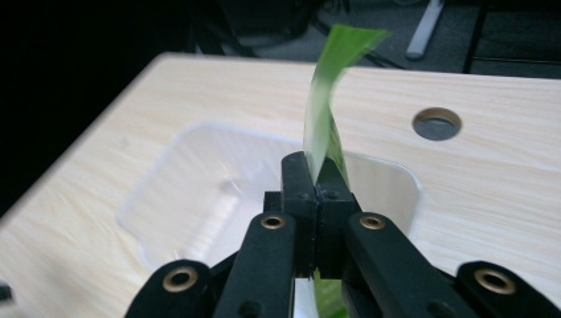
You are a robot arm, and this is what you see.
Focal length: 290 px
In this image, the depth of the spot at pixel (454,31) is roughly 124.1 cm.
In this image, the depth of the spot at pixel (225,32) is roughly 164.2 cm.
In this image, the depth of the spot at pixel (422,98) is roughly 34.9 cm.
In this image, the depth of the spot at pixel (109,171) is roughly 44.7 cm.
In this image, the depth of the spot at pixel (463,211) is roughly 26.1 cm.
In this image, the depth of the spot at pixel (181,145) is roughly 30.0 cm.
